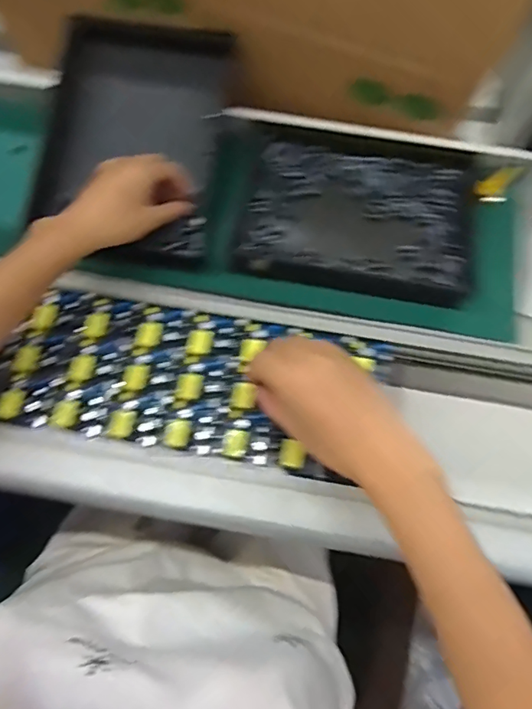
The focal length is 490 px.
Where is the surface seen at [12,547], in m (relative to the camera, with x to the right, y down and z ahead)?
(-0.267, 0.204, 0.519)

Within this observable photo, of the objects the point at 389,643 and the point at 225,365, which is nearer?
the point at 225,365

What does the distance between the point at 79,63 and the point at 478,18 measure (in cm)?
35.9

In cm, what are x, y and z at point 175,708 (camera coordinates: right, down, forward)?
(-4.4, 17.1, 23.9)

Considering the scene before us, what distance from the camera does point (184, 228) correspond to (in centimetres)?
45.7

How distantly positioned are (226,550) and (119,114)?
47.3 cm

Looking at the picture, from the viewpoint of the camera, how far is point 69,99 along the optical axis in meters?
0.470

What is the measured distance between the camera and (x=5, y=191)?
0.537 metres

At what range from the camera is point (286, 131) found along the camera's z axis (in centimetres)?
50.7

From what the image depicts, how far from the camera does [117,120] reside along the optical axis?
0.468 metres

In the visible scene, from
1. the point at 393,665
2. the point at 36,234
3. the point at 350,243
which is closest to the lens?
the point at 36,234

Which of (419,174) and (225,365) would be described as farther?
(419,174)

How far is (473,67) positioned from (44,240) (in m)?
0.397

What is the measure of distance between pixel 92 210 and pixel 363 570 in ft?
3.095

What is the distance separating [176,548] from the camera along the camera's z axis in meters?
0.515

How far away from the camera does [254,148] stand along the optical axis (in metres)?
0.500

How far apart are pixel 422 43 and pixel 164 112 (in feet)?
0.799

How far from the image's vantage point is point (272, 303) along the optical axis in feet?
1.548

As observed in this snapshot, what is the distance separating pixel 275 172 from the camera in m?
0.503

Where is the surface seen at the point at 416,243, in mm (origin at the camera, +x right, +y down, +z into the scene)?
(147, -109, 480)

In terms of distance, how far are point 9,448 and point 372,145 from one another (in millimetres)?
449

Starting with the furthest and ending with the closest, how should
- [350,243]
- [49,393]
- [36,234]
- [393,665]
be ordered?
[393,665] > [350,243] > [49,393] > [36,234]

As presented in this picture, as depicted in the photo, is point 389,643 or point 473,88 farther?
point 389,643
